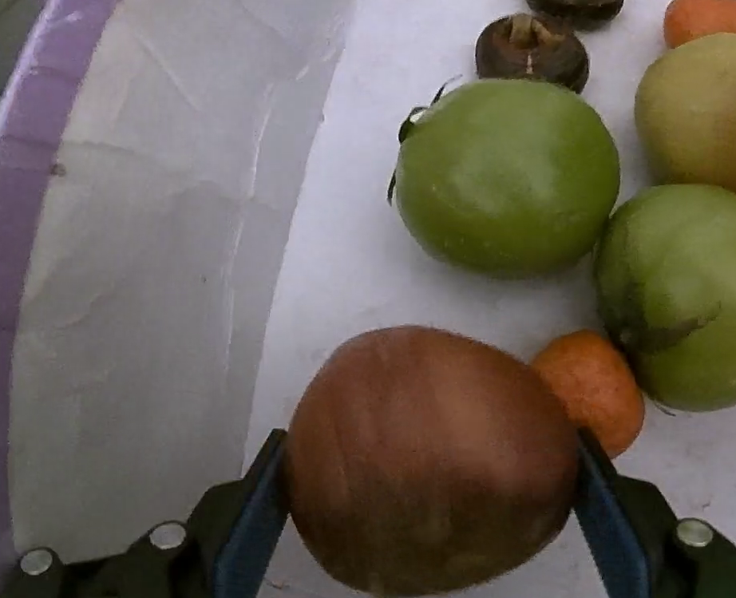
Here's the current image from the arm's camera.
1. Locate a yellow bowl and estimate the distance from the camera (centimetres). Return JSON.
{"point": null, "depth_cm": null}
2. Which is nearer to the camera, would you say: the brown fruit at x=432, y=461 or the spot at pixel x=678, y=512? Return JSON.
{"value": "brown fruit at x=432, y=461"}
